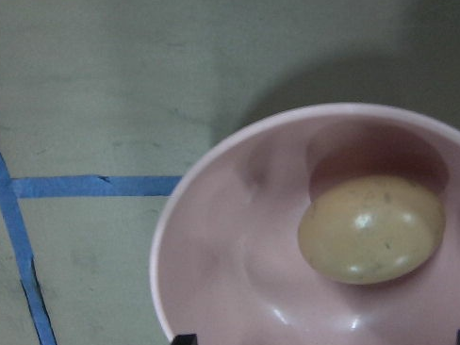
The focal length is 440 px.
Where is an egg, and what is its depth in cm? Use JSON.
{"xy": [371, 229], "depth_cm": 16.9}
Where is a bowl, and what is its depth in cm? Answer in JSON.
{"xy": [221, 271], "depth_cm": 19.4}
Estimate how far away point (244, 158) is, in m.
0.163
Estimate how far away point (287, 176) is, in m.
0.187
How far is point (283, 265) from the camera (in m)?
0.207
